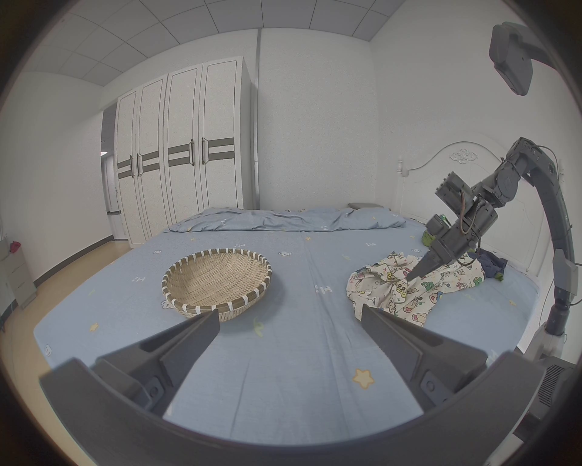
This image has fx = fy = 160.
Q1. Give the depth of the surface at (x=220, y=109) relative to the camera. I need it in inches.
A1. 43 inches

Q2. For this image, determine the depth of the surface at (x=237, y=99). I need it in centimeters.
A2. 107 centimeters

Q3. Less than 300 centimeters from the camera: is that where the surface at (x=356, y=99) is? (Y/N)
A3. Y

